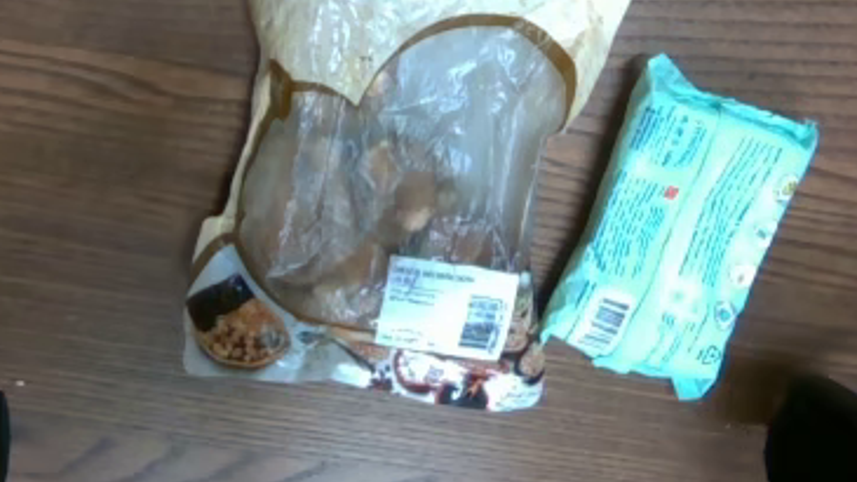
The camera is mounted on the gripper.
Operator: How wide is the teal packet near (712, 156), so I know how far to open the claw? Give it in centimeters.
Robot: My estimate is 7.1 centimeters.
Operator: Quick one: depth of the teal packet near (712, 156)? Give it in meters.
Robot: I'd say 0.292 meters.
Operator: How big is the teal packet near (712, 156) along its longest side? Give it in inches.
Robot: I'd put the teal packet near (712, 156) at 4.6 inches.
